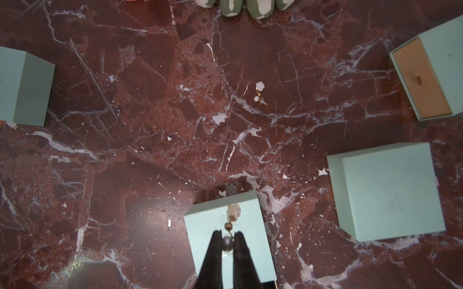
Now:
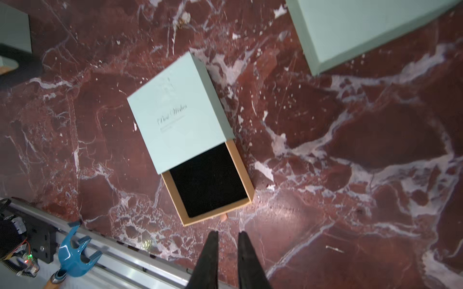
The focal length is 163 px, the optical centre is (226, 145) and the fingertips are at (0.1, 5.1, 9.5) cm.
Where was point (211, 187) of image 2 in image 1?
out of view
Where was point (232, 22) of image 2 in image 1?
[284, 165]
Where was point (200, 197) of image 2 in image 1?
out of view
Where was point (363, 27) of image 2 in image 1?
[386, 228]
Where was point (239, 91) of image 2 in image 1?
[280, 221]
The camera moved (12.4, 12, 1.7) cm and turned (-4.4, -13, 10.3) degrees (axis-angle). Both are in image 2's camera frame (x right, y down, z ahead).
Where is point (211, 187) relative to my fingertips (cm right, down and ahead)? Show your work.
Match in image 1: out of view, so can't triangulate
Estimated depth ≈ 18.8 cm
Right of the camera ≈ -1.8 cm
Down from the camera ≈ 4.6 cm
Offset = (right, down, depth) − fingertips = (-1.8, 4.6, 18.8) − (0.1, 5.1, 9.5) = (-1.9, -0.5, 9.3) cm
Between the fingers? no
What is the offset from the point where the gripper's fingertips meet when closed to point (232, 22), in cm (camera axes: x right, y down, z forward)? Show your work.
Match in image 1: (284, 165)
Lens distortion: small, but non-square pixels can throw off triangulation
Estimated depth ≈ 18.4 cm
Right of the camera ≈ 0.7 cm
Down from the camera ≈ -12.9 cm
Offset = (right, down, depth) − fingertips = (0.7, -12.9, 18.4) − (0.1, 5.1, 9.5) = (0.6, -18.0, 8.9) cm
Between the fingers? no
